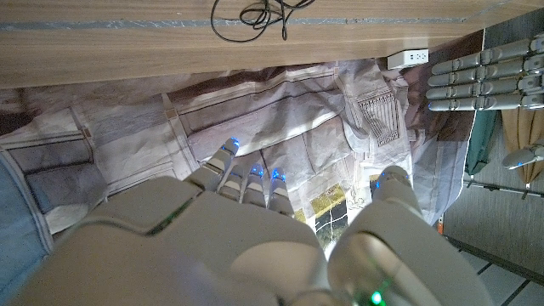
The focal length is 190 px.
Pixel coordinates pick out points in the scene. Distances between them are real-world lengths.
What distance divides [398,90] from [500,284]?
6.037 feet

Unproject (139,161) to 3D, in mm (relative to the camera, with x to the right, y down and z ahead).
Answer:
(-328, 5, 456)

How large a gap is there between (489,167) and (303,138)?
1.747 metres

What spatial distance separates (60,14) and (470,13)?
0.771 meters

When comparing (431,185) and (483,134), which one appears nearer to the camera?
(431,185)

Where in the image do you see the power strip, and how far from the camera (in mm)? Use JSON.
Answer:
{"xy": [410, 58], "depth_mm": 722}

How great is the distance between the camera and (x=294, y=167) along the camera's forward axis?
617 mm

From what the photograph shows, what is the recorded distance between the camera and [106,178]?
442 mm

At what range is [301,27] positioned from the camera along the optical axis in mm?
368

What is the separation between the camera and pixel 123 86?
1.516 feet

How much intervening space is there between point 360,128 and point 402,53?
0.999 ft

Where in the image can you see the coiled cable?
[255,15]

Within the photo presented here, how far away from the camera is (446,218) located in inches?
73.31

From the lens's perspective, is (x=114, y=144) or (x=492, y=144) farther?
(x=492, y=144)

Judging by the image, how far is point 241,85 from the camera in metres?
0.557

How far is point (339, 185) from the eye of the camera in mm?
702

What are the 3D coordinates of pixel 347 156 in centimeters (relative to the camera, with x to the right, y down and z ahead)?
(28.4, -1.0, 74.7)

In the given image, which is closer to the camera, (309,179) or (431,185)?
(309,179)

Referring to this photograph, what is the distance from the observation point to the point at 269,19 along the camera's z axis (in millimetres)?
307
